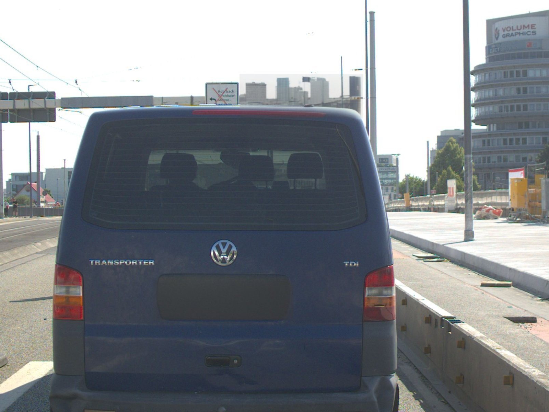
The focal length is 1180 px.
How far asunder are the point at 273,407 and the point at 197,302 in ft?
2.09

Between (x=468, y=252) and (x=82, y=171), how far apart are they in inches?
775

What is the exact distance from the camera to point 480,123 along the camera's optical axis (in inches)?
1109

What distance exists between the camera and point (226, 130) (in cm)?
591

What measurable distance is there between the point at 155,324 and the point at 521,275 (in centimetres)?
1456

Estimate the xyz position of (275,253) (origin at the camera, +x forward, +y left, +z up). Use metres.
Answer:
(5.79, 0.00, -0.23)

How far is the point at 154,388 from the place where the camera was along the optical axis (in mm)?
5795

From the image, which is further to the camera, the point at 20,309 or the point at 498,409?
the point at 20,309

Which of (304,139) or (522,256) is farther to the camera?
(522,256)

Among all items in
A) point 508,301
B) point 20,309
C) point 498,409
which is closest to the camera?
point 498,409

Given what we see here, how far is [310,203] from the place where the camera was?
580 cm

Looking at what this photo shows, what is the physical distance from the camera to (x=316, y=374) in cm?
573

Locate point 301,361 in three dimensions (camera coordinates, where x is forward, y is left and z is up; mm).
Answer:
(5805, -132, -760)

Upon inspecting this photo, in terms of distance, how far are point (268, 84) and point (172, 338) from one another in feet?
235

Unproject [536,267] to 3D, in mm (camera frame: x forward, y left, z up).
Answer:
(19481, -4329, -1013)

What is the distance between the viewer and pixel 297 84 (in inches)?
3019

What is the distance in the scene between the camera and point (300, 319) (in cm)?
578

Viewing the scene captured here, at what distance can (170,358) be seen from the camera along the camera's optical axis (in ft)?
18.9

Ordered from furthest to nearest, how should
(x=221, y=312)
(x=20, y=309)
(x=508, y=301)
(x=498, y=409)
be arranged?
(x=508, y=301)
(x=20, y=309)
(x=498, y=409)
(x=221, y=312)

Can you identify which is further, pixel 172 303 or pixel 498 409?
pixel 498 409

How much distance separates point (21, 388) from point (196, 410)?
348 centimetres

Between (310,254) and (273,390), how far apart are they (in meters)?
0.69

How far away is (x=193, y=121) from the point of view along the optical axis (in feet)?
19.3
